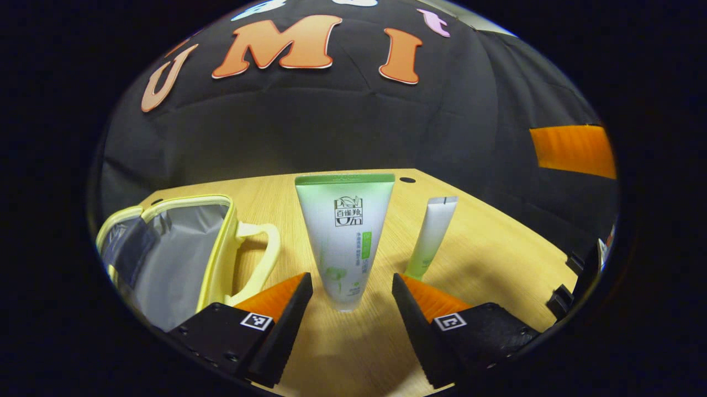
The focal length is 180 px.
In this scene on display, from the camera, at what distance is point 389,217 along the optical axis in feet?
1.027

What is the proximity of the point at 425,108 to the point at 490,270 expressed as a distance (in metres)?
0.628

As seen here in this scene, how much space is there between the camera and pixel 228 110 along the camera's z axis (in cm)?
36.0

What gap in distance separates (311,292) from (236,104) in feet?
1.875

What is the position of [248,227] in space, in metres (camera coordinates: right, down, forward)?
(-0.135, 0.040, 0.196)

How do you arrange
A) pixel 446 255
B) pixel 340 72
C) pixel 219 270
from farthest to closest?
1. pixel 340 72
2. pixel 446 255
3. pixel 219 270

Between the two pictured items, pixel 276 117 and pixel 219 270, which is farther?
pixel 276 117

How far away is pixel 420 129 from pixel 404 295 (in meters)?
0.654

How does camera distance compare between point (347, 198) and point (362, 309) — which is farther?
point (362, 309)

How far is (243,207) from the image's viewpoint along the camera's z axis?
1.094ft

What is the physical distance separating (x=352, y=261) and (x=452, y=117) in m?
0.773

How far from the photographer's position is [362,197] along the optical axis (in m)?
0.086

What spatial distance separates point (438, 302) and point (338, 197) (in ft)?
0.314

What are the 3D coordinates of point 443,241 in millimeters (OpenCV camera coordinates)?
(147, 76, 251)

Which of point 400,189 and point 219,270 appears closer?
point 219,270

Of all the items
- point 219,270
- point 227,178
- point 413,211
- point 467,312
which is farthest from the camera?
point 227,178

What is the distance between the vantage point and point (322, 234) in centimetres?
9.4

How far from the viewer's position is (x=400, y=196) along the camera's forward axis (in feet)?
1.333

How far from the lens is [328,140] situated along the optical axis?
0.526 metres

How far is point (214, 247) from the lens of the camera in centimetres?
12.6

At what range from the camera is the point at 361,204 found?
3.43 inches

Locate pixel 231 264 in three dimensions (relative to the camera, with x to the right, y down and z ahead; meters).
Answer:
(-0.144, 0.087, 0.157)

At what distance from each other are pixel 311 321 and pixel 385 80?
0.681 meters
